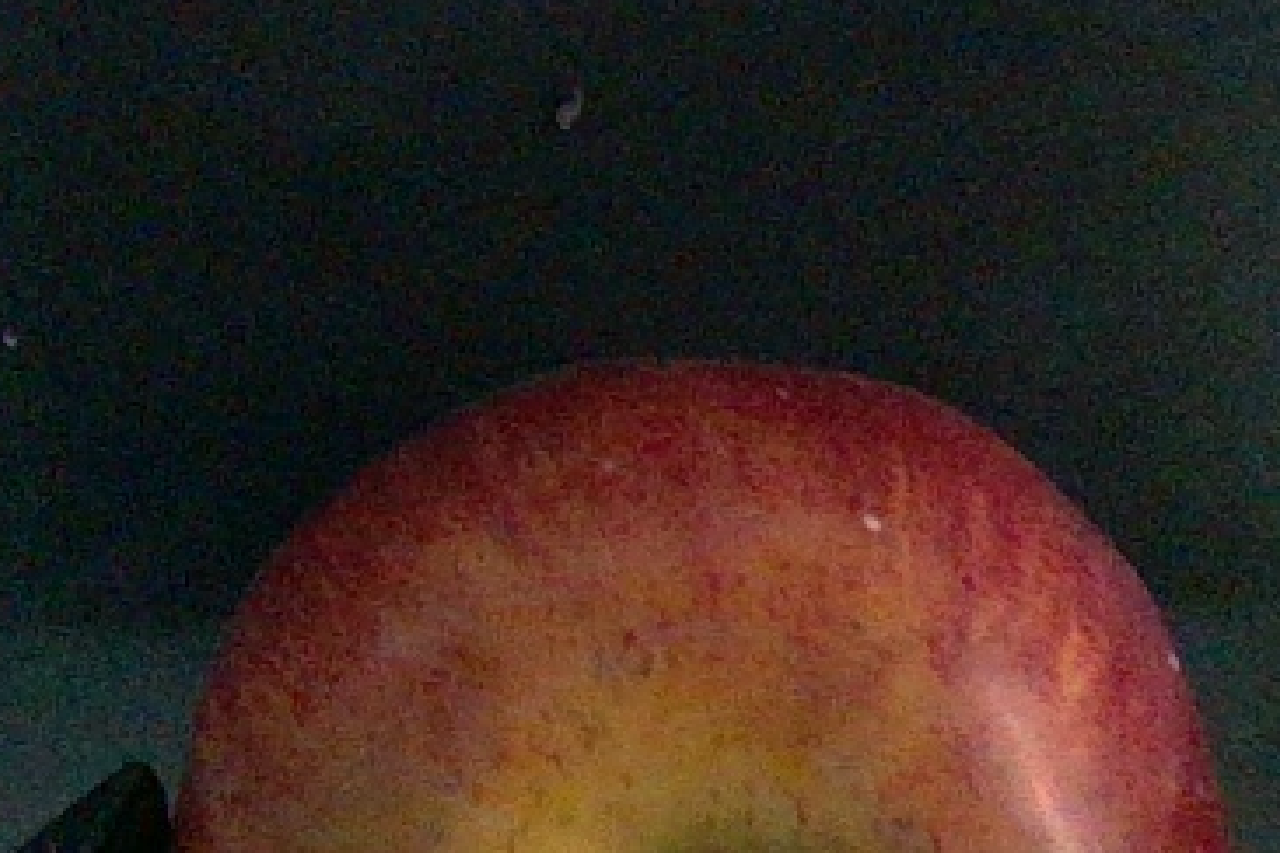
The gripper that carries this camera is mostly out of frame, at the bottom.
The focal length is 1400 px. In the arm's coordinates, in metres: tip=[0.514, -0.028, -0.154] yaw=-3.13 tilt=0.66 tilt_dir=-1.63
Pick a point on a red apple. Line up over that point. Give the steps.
Red apple: pixel (694, 847)
Going straight down, the gripper lands at: (736, 825)
Gap right in the image ≈ -0.006 m
Gap up in the image ≈ 0.001 m
Image right, in the arm's axes = (cos(yaw), sin(yaw)) = (cos(-3.13), sin(-3.13)) = (-1.000, -0.012)
Image up, in the arm's axes = (-sin(yaw), cos(yaw)) = (0.012, -1.000)
Move = gap right · image right + gap up · image up = -0.006 · (-1.000, -0.012) + 0.001 · (0.012, -1.000) = (0.006, -0.001) m
Target = tip + move = (0.514, -0.028) + (0.006, -0.001) = (0.520, -0.029) m
Distance to move = √(0.006² + (-0.001)²) = 0.006 m
Already lined up (within 0.02 m)? 0.006 < 0.02, so yes
